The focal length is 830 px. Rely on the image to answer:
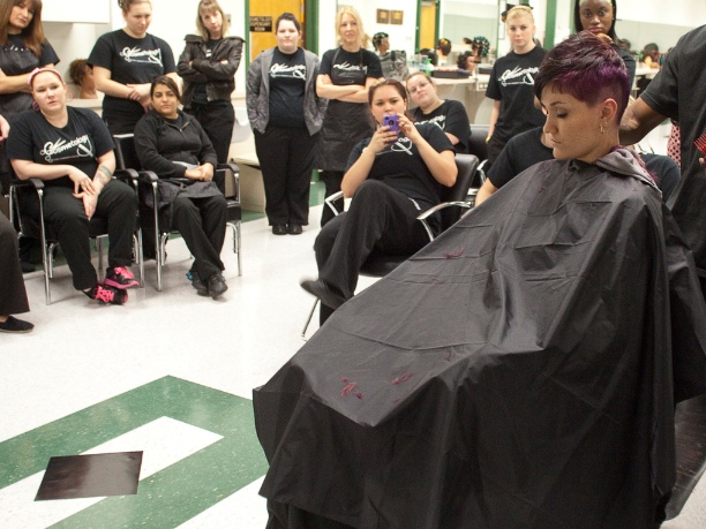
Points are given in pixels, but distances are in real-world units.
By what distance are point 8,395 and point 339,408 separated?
2112 mm

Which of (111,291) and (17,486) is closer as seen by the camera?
(17,486)

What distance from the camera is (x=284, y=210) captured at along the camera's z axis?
560cm

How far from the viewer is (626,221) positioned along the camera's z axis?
1520 mm

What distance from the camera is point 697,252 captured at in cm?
170

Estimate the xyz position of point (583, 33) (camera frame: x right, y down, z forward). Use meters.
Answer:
(0.48, -0.48, 1.67)

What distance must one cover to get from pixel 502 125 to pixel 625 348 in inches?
110

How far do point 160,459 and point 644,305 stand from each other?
170 cm

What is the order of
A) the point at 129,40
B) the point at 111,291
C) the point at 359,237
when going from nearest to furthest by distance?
the point at 359,237 → the point at 111,291 → the point at 129,40

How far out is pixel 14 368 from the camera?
11.2ft

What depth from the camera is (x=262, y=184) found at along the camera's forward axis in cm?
618

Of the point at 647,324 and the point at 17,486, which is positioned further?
the point at 17,486

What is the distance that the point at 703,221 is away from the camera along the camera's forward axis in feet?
5.53

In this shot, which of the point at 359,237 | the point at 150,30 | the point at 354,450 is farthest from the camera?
the point at 150,30

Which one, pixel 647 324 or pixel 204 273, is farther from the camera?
pixel 204 273

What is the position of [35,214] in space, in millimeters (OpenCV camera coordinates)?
(-1554, -252, 4287)

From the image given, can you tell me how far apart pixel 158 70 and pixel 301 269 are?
5.37ft

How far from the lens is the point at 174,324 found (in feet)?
12.8

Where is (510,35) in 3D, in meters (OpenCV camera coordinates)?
(0.77, -1.12, 3.95)

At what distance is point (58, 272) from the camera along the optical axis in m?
4.76

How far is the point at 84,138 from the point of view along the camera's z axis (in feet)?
14.2

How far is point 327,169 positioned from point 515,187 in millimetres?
3228

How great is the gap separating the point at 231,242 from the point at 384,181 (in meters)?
2.02
